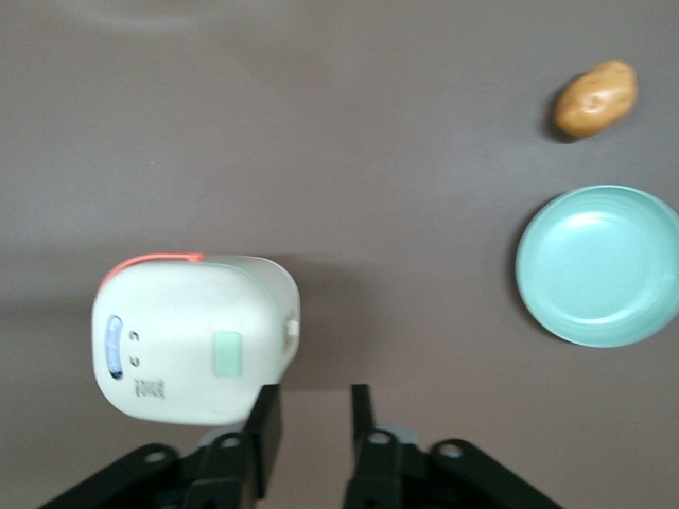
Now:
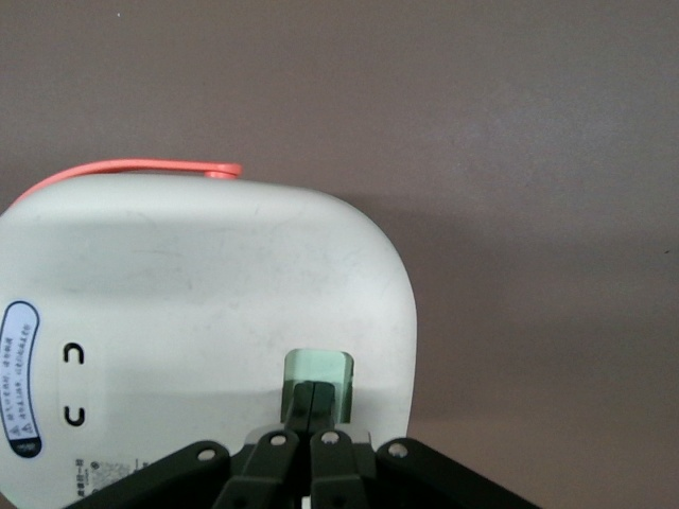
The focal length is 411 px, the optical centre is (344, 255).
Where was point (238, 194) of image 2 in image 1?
[195, 271]
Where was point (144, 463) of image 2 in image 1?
[161, 380]
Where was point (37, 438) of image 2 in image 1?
[121, 371]
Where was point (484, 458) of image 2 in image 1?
[376, 415]
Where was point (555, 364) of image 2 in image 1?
[414, 353]
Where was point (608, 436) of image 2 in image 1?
[454, 399]
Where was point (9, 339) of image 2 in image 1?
[111, 331]
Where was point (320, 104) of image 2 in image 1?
[263, 204]
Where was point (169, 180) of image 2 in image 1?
[169, 266]
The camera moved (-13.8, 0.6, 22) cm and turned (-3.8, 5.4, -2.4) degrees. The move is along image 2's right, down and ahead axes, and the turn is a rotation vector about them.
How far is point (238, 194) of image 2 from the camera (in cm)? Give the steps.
In image 1: (195, 271)
Lens distortion: small
Without the rotation = (195, 271) rotated by (3.8, -5.4, 2.4) degrees = (149, 236)
Parallax in x = 149 - 238 = -89 px
Pixels from centre = 149 - 344 = -195 px
Depth = (focal length * move right - pixels from centre * move ahead) / parallax = (411 * (-13.8) - (-195) * 22) / (-89) = (-5671.8 - (-4290)) / (-89) = -1381.8 / (-89) = 15.5 cm
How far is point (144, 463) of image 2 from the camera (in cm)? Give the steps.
In image 1: (161, 380)
Lens distortion: small
Without the rotation = (161, 380) rotated by (3.8, -5.4, 2.4) degrees = (111, 347)
Parallax in y = 347 - 463 = -116 px
Pixels from centre = 347 - 255 = 92 px
Depth = (focal length * move down - pixels from centre * move ahead) / parallax = (411 * 0.6 - 92 * 22) / (-116) = (246.6 - 2024) / (-116) = -1777.4 / (-116) = 15.3 cm
